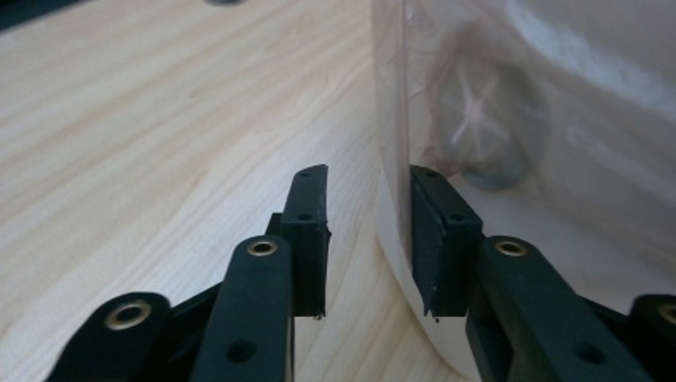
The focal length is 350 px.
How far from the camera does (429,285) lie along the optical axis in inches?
3.48

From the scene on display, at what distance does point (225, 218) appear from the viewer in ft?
0.633

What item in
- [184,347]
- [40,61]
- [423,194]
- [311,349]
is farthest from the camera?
[40,61]

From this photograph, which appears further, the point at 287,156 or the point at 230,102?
the point at 230,102

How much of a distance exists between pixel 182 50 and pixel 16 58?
124 millimetres

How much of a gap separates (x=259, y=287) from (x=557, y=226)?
0.197 metres

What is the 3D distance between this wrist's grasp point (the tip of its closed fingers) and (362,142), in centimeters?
12.5

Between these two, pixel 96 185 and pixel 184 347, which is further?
pixel 96 185

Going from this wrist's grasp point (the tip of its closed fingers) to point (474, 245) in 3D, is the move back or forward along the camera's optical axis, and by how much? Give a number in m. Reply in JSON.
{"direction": "back", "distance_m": 0.031}

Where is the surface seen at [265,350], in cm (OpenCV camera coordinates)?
(-1.1, 2.4, 5.1)

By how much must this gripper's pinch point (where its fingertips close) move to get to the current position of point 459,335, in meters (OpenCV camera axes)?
(0.046, 0.064, 0.046)

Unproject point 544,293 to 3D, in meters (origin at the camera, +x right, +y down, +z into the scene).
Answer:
(0.037, 0.018, 0.061)

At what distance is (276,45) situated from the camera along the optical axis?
11.50 inches

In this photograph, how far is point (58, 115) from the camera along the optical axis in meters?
0.235

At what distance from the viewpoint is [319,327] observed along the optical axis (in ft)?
0.530

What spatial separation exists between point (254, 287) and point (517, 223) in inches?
7.20

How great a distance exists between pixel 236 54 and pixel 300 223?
0.807ft

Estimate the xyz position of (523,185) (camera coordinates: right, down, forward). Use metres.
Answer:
(0.114, -0.004, 0.212)

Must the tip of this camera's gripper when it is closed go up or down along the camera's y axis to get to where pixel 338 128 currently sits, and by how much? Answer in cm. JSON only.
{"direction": "up", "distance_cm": 4.5}

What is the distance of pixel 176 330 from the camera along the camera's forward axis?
0.210 ft

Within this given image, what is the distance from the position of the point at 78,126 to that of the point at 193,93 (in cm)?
7.7

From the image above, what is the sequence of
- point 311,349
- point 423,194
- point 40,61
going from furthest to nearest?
point 40,61 > point 311,349 > point 423,194

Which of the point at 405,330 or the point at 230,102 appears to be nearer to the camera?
the point at 405,330

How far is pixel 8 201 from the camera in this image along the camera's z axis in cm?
19.4

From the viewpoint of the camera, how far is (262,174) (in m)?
0.212

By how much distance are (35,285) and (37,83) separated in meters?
0.169

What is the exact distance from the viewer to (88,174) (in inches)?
8.15
